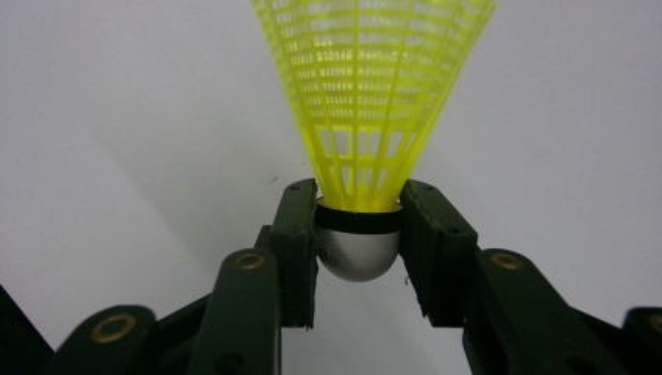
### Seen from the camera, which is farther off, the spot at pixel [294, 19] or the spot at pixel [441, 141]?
The spot at pixel [441, 141] is the farther one.

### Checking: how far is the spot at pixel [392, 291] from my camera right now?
I'd say 183 mm.

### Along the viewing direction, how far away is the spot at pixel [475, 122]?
About 223 mm from the camera.

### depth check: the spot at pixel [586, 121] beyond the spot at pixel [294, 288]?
yes

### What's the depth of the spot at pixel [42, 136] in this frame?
Approximately 160 mm.

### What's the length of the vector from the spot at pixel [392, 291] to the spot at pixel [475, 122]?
Somewhere around 123 mm.

